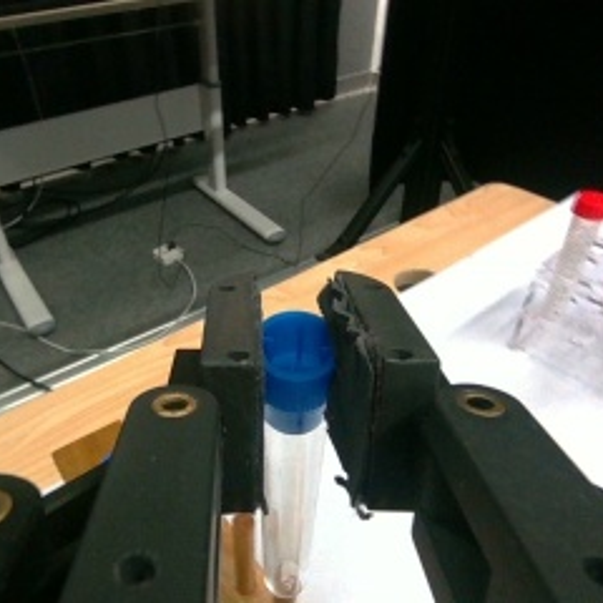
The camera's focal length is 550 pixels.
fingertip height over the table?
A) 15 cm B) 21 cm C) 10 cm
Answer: B
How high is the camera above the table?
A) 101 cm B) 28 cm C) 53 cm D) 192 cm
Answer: B
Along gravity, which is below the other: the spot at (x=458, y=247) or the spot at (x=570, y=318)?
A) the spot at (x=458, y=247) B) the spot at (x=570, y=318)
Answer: A
